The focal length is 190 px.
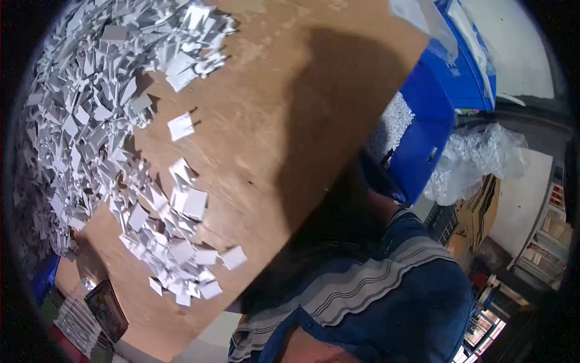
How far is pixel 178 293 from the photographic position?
0.194 m

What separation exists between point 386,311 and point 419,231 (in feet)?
0.638

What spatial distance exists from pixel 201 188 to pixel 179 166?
36 millimetres

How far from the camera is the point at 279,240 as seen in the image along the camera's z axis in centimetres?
23.4

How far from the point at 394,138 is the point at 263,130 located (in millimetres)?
935

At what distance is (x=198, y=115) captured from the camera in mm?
173

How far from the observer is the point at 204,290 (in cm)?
21.2

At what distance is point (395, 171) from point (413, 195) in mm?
168

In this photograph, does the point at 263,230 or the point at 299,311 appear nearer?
the point at 263,230

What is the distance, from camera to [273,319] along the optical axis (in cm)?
26.6

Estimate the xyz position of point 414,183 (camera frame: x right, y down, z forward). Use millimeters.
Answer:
(570, 11, 746)

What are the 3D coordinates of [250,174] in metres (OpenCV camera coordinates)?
(-0.049, -0.007, 0.204)

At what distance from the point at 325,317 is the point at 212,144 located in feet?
0.900

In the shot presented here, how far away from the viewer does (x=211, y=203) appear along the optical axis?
199 mm

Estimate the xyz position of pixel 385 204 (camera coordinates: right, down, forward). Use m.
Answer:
(0.281, 0.070, 0.519)

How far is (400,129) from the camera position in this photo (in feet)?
2.968

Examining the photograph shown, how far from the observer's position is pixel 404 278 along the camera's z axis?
0.203m

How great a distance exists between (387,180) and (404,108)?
0.462 meters

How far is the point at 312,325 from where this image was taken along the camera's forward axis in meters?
0.216
